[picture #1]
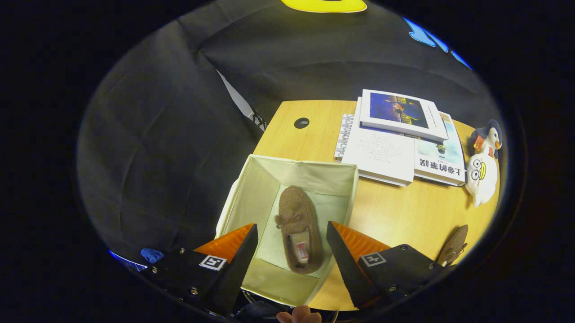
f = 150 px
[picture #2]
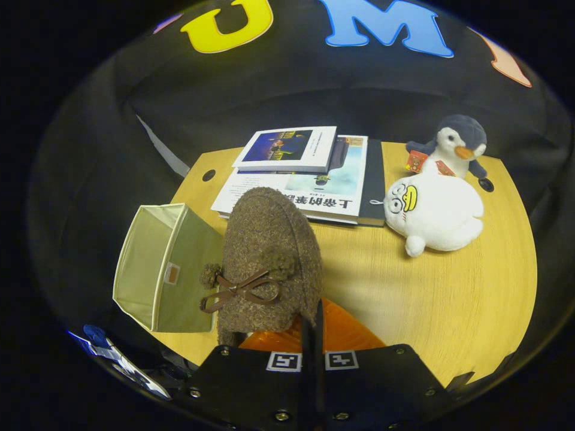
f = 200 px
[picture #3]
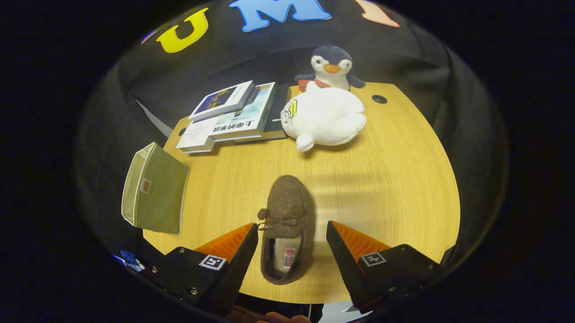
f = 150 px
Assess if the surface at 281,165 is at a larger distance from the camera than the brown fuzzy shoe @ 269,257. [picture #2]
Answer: Yes
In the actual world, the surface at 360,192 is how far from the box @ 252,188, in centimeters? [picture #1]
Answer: 25.5
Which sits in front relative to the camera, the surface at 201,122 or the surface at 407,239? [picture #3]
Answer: surface at 407,239
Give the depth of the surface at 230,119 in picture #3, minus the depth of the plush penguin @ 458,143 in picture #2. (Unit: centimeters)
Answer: 16.4
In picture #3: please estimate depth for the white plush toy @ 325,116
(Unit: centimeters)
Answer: 26.5
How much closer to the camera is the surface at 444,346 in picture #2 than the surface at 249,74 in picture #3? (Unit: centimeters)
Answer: 31.4
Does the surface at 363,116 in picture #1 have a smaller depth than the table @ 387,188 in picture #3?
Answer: No
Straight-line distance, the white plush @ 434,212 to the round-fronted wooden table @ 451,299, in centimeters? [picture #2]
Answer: 20.8
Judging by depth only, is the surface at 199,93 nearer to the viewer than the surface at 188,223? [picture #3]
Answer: No
